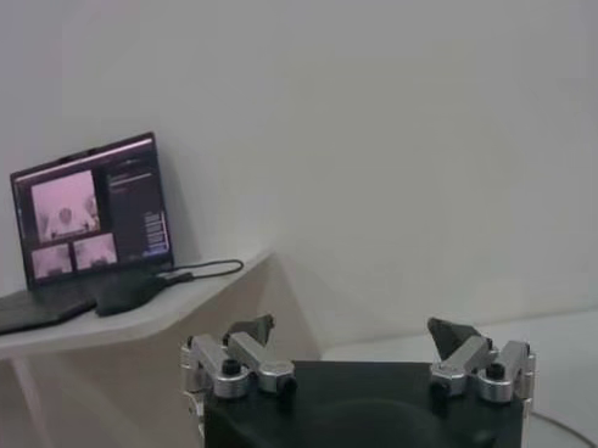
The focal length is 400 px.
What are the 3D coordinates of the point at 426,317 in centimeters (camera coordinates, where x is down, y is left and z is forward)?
(16.3, -22.5, 68.3)

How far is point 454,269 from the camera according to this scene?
0.656 metres

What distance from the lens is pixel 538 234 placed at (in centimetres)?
60.6

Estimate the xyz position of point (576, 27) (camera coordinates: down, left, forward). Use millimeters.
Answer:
(-289, -407, 548)

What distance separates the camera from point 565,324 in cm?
57.0

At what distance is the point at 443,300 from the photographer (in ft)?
2.195

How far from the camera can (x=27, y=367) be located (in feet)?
3.294

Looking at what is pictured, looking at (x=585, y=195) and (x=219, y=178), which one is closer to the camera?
(x=585, y=195)

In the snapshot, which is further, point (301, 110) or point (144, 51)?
point (144, 51)

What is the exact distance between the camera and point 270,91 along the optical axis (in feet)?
2.333

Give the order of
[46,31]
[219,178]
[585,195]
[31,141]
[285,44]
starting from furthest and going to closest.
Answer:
[31,141] → [46,31] → [219,178] → [285,44] → [585,195]

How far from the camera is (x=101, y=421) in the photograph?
3.144 feet

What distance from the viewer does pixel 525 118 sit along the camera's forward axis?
587 millimetres

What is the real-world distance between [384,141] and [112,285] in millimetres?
455

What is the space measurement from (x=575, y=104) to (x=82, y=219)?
2.951 ft

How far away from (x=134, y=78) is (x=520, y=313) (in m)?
0.818

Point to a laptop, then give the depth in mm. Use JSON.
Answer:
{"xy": [85, 219], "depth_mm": 827}

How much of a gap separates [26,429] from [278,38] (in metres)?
1.086
